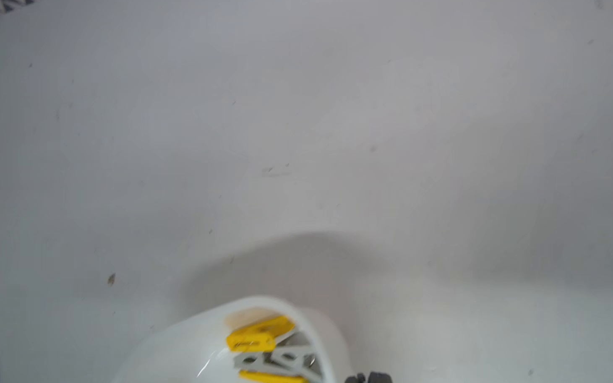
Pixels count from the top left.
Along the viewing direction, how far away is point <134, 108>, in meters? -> 0.342 meters
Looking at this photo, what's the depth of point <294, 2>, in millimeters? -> 303 millimeters
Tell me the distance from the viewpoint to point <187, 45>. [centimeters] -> 33.9 centimeters
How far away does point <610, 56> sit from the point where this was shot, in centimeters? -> 18.9 centimeters
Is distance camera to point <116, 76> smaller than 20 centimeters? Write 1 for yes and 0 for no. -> 0
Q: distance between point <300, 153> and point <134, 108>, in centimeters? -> 20.8 centimeters
